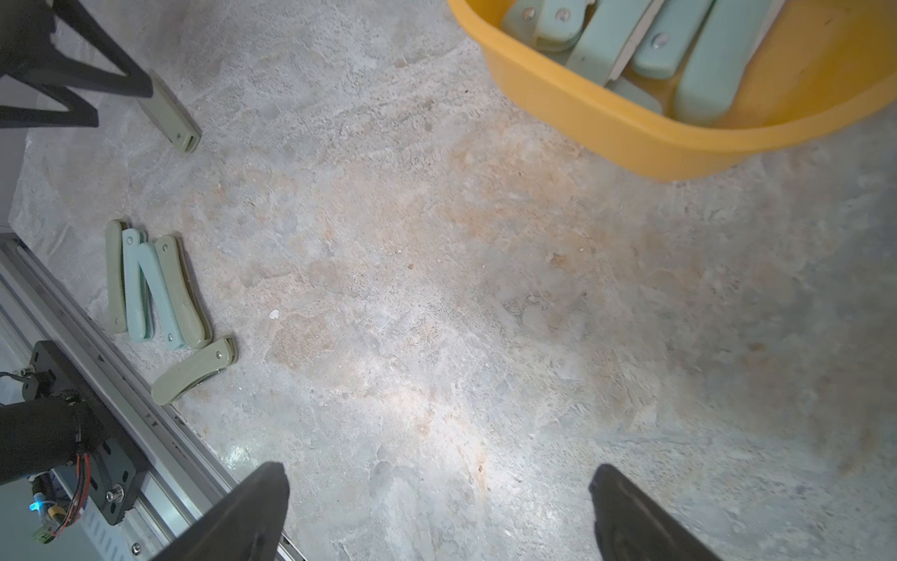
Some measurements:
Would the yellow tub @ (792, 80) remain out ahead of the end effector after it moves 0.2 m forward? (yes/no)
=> No.
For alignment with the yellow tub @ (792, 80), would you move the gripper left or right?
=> Right.
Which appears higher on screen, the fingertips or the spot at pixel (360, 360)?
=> The spot at pixel (360, 360).
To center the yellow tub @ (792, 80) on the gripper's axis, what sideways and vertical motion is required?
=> Right 0.155 m and up 0.105 m.
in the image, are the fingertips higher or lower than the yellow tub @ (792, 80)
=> Lower.
